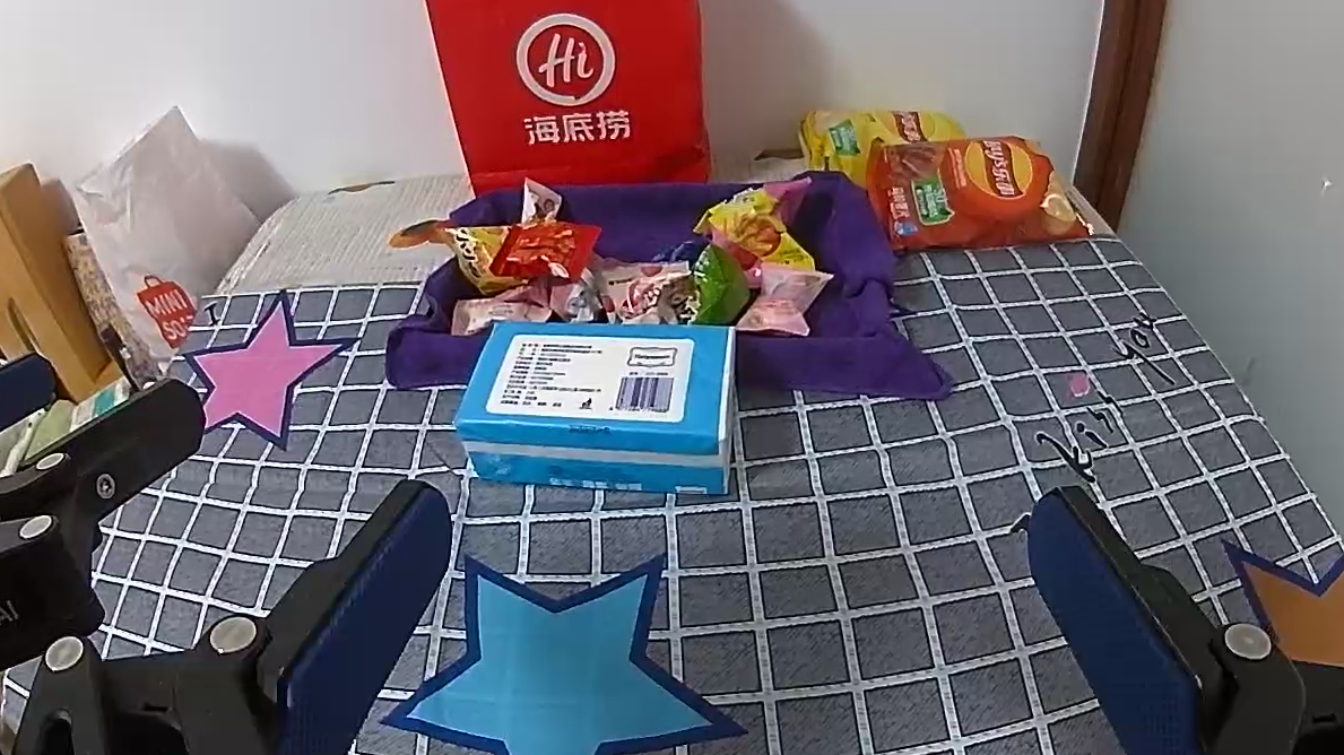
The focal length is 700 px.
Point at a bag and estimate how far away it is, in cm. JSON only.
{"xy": [566, 19], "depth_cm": 52.5}
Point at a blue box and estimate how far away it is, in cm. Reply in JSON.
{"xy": [629, 407], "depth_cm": 37.4}
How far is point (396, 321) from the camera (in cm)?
52.2
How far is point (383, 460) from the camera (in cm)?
41.0
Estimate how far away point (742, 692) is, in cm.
29.3
